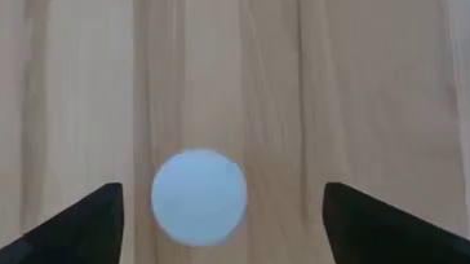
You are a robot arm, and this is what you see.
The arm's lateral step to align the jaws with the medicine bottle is 0.007 m to the left.
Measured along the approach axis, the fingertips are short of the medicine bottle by 0.005 m.
